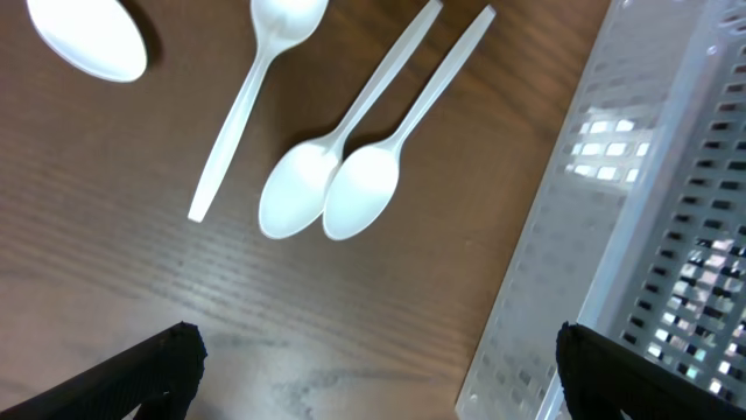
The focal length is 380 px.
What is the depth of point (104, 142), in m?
0.201
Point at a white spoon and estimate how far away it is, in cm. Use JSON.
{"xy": [86, 28], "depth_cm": 18.0}
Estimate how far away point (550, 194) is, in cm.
24.4
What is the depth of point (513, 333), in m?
0.235
